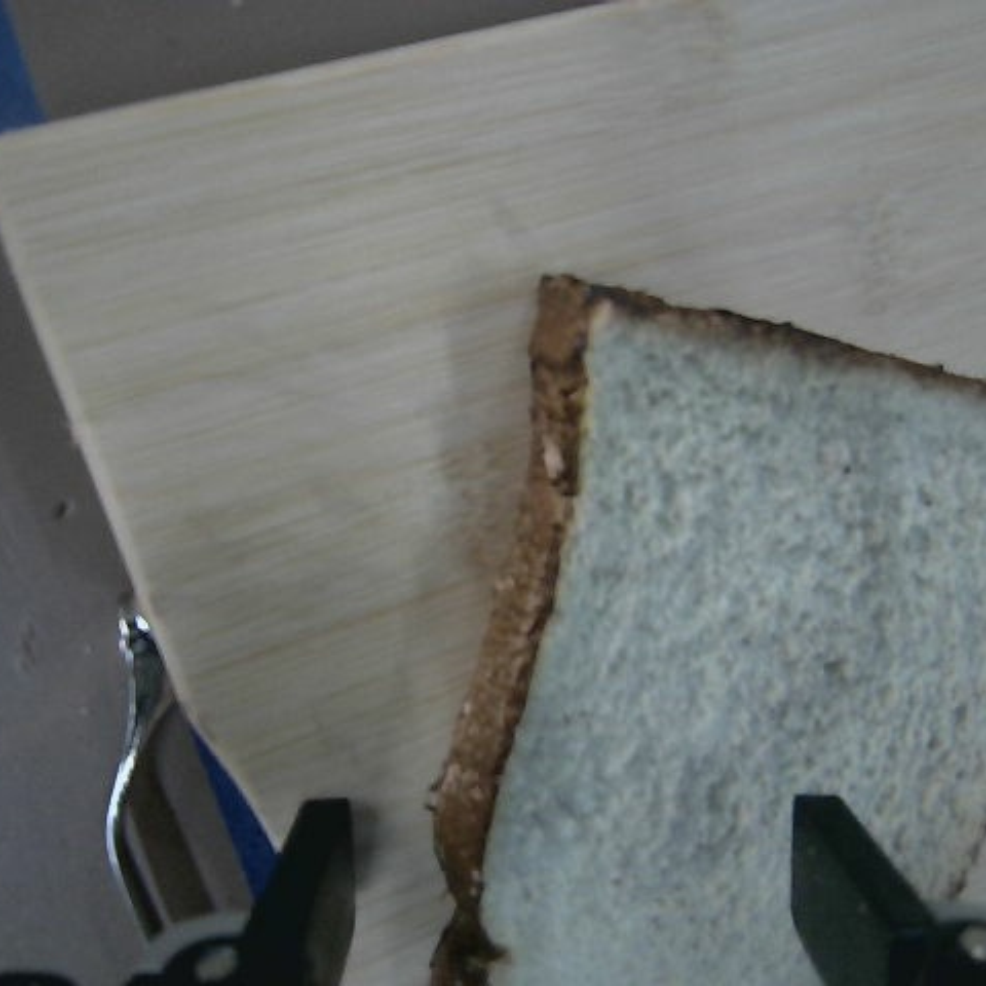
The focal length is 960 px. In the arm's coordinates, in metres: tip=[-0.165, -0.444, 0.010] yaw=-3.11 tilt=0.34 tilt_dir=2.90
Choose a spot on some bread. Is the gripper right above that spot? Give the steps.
Bread: at (798, 563)
Going straight down, the gripper lands at: (569, 836)
Offset right in the image ≈ 0.033 m
Offset up in the image ≈ 0.047 m
Image right, in the arm's axes = (cos(yaw), sin(yaw)) = (cos(-3.11), sin(-3.11)) = (-1.000, -0.032)
Image up, in the arm's axes = (-sin(yaw), cos(yaw)) = (0.032, -1.000)
Move = offset right * image right + offset up * image up = 0.033 * (-1.000, -0.032) + 0.047 * (0.032, -1.000) = (-0.031, -0.048) m
Goal = tip + move = (-0.165, -0.444) + (-0.031, -0.048) = (-0.196, -0.492) m
Distance to move = sqrt((-0.031)^2 + (-0.048)^2) = 0.057 m
Lined up (within 0.02 m)? 0.057 >= 0.02, so no
